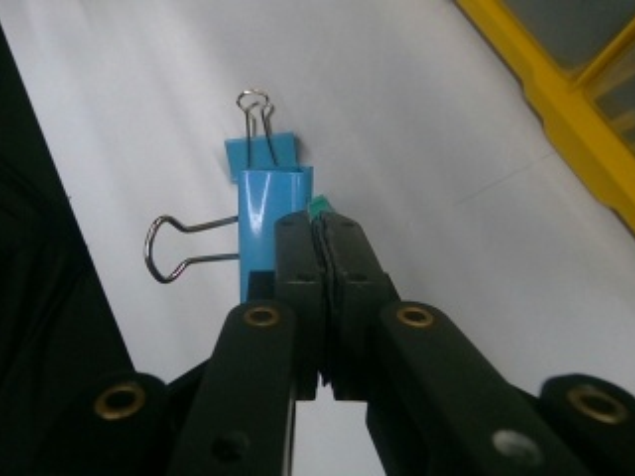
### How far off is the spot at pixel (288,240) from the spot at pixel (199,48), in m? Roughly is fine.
0.24 metres

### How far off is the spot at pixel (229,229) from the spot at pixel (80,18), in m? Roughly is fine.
0.20 metres

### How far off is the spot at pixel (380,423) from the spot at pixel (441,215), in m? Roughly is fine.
0.20 metres

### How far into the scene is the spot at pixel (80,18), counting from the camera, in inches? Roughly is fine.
Depth: 12 inches.

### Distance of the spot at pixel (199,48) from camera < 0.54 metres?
yes

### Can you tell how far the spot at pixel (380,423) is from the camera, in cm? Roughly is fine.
It's roughly 8 centimetres from the lens.

